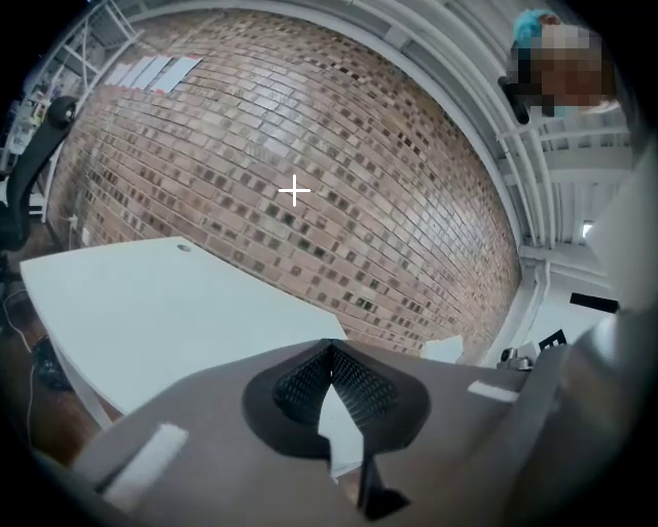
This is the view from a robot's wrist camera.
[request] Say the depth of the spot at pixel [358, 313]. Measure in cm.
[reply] about 80.2 cm
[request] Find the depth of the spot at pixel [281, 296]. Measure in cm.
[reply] about 62.0 cm
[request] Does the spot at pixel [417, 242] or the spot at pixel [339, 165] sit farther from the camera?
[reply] the spot at pixel [417, 242]
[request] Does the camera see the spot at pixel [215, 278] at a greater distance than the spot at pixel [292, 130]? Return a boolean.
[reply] false
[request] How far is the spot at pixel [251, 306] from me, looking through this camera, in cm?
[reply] about 43.4 cm
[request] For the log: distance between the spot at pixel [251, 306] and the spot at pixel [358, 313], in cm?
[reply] about 55.7 cm
